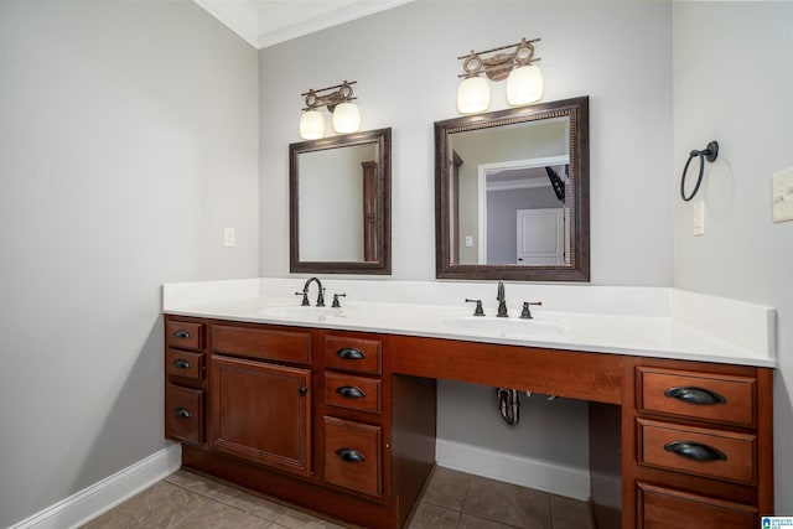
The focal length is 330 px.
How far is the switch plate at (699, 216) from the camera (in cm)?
117.1
